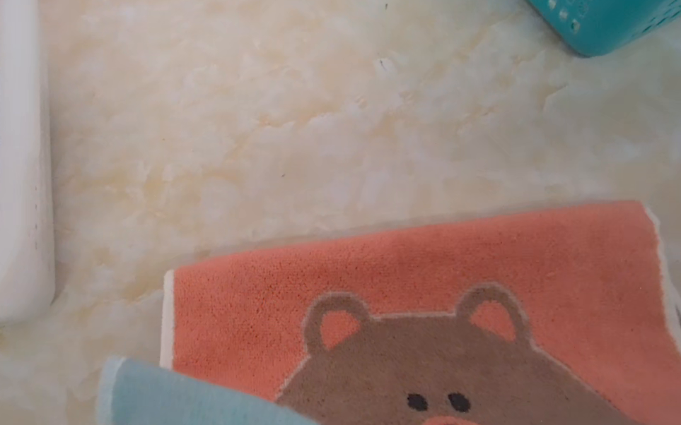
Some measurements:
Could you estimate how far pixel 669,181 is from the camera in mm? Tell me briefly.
Close to 306 millimetres.
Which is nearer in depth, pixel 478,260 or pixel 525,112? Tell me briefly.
Pixel 478,260 is closer.
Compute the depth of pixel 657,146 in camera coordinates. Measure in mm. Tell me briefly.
315 millimetres.
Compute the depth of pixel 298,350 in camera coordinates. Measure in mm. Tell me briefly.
240 millimetres or so.
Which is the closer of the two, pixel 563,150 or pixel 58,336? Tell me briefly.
Pixel 58,336 sits closer.
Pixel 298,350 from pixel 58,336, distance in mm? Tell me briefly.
About 136 millimetres, straight-line.
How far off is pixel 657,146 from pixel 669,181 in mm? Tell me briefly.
That's roughly 22 millimetres.
